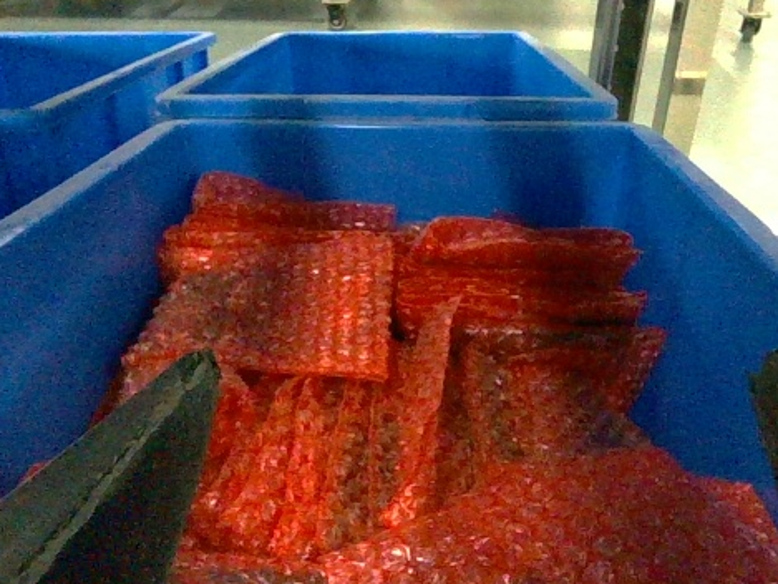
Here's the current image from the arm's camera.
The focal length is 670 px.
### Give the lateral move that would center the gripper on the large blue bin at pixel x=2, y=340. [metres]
0.185 to the left

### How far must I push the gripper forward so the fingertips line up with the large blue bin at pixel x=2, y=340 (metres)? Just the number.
0.134

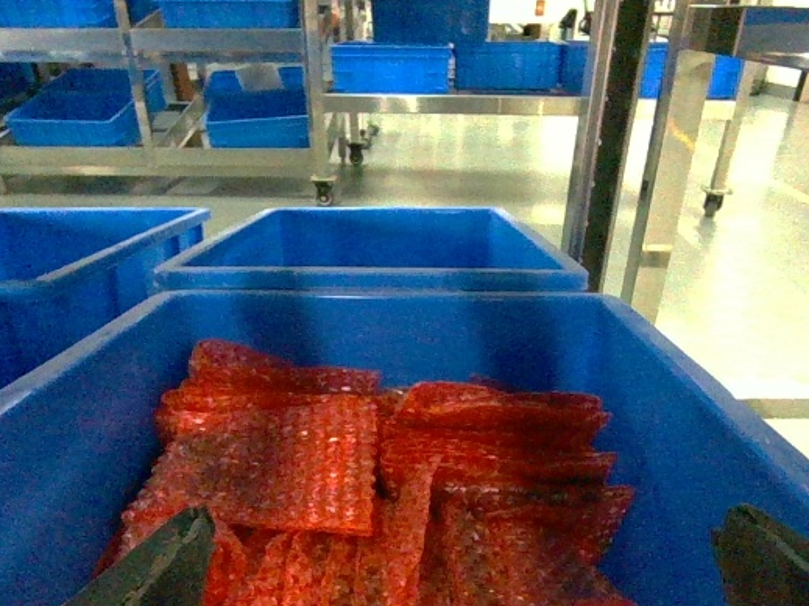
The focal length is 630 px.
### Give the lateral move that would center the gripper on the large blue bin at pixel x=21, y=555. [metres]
0.183 to the left

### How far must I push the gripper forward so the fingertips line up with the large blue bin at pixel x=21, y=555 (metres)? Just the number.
0.124

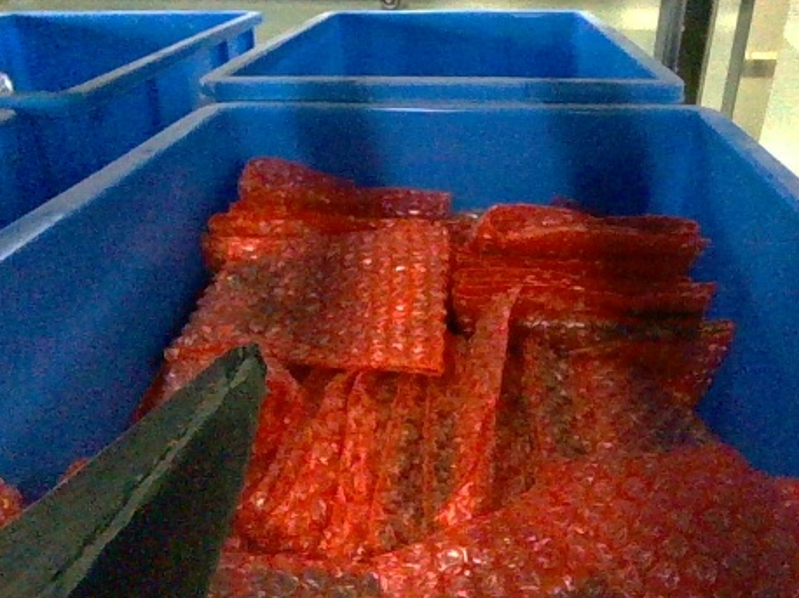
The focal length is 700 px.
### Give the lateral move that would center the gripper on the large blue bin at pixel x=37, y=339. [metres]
0.185 to the left

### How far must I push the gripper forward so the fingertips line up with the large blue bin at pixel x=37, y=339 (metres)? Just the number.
0.133

